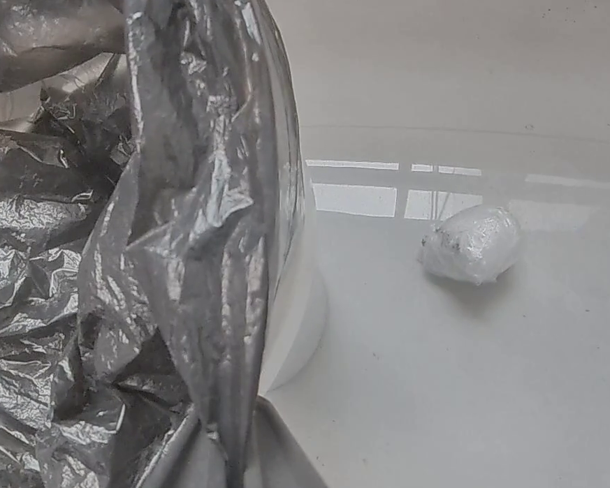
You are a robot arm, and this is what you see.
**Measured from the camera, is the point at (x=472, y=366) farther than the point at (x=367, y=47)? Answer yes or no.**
no

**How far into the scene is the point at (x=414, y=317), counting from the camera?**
~34.3 cm

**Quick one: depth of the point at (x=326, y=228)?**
~38.7 cm

